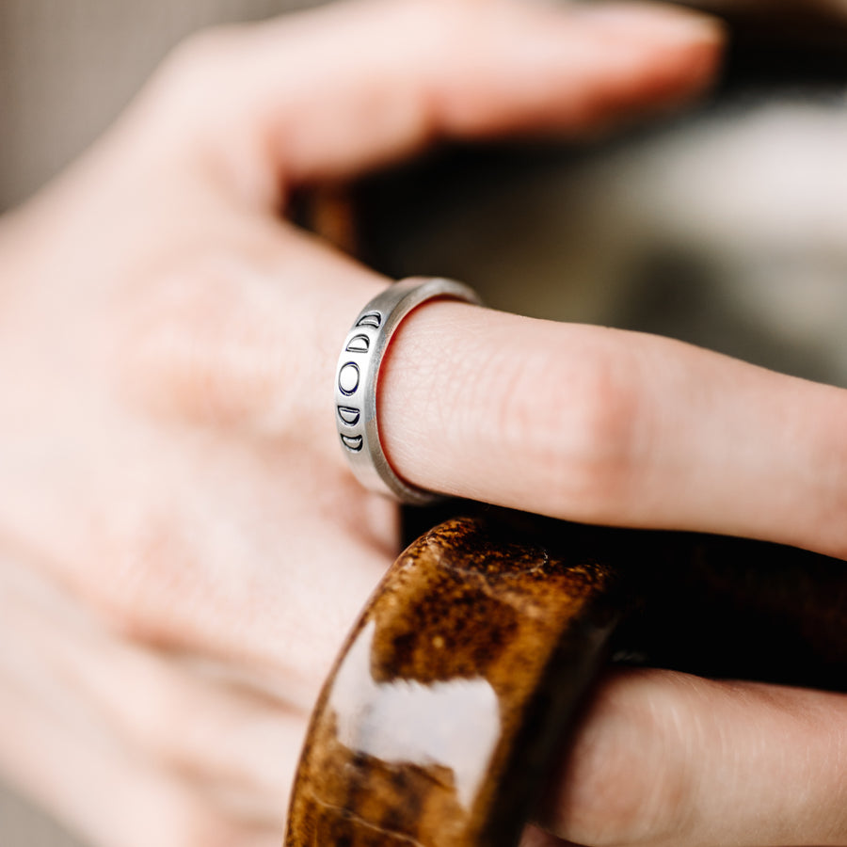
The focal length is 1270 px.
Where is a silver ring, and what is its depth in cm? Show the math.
Pixel: (367, 376)
Edge pixels: (361, 482), (401, 280)
Size in the image = sqrt((401 - 361)^2 + (482 - 280)^2) = 206 px
True size: about 1.8 cm
Distance = focal length * true size / size in the image = 1270 * 1.8 / 206 = 11.1 cm
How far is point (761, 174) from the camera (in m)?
0.143
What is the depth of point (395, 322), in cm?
11.1
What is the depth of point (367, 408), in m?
0.110
